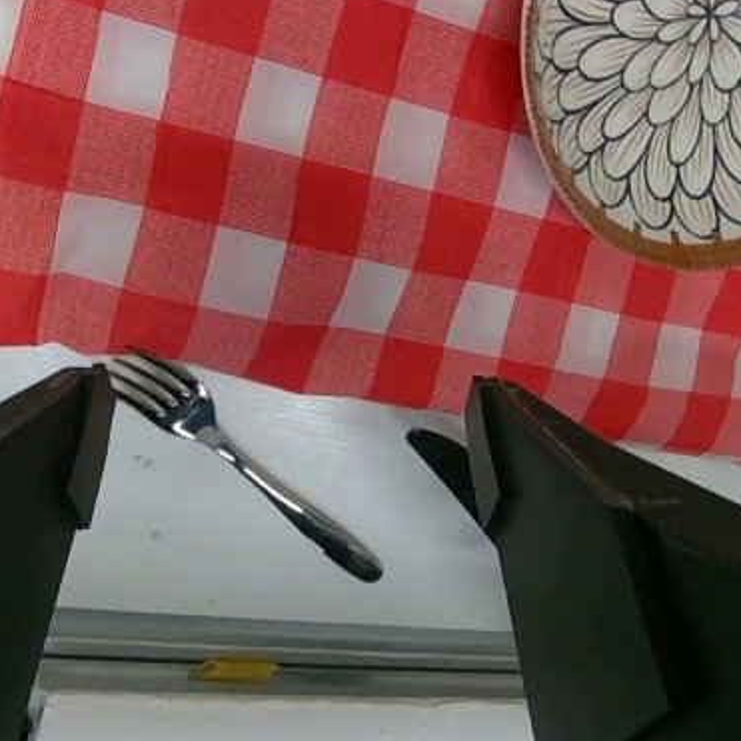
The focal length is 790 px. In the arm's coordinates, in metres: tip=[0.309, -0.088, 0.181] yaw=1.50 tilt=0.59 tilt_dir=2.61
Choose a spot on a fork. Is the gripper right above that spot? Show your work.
Fork: pixel (158, 386)
Spot straight below the gripper: (182, 205)
Offset right in the picture ≈ -0.012 m
Offset up in the picture ≈ -0.080 m
Picture right, in the arm's axes = (cos(yaw), sin(yaw)) = (cos(1.50), sin(1.50)) = (0.071, 0.997)
Picture up, in the arm's axes = (-sin(yaw), cos(yaw)) = (-0.997, 0.071)
Move = offset right × picture right + offset up × picture up = -0.012 × (0.071, 0.997) + (-0.080) × (-0.997, 0.071) = (0.079, -0.018) m
Goal = tip + move = (0.309, -0.088) + (0.079, -0.018) = (0.388, -0.106) m
Distance to move = √(0.079² + (-0.018)²) = 0.081 m
Lined up (within 0.02 m)? 0.081 ≥ 0.02, so no
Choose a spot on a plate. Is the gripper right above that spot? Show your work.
Plate: pixel (736, 44)
Spot straight below the gripper: (182, 205)
Offset right in the picture ≈ 0.237 m
Offset up in the picture ≈ 0.055 m
Picture right, in the arm's axes = (cos(yaw), sin(yaw)) = (cos(1.50), sin(1.50)) = (0.071, 0.997)
Picture up, in the arm's axes = (-sin(yaw), cos(yaw)) = (-0.997, 0.071)
Move = offset right × picture right + offset up × picture up = 0.237 × (0.071, 0.997) + 0.055 × (-0.997, 0.071) = (-0.038, 0.240) m
Goal = tip + move = (0.309, -0.088) + (-0.038, 0.240) = (0.271, 0.152) m
Distance to move = √((-0.038)² + 0.240²) = 0.243 m
Lined up (within 0.02 m)? 0.243 ≥ 0.02, so no
